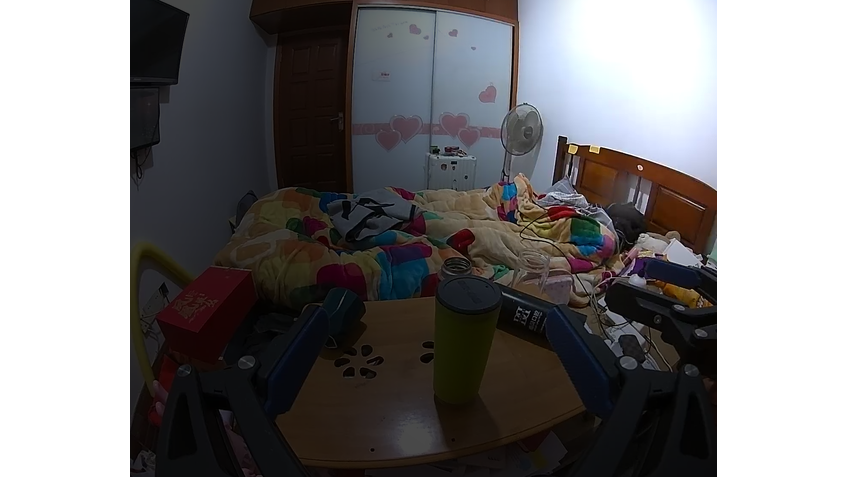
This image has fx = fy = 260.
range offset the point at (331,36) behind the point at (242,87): 43cm
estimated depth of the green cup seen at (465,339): 24cm
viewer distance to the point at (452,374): 27cm
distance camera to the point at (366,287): 69cm
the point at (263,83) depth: 208cm
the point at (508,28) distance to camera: 186cm
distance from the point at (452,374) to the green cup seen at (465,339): 6cm
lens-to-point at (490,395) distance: 32cm
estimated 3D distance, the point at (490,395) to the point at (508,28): 285cm
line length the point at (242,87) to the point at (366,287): 233cm
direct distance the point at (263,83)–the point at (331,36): 91cm
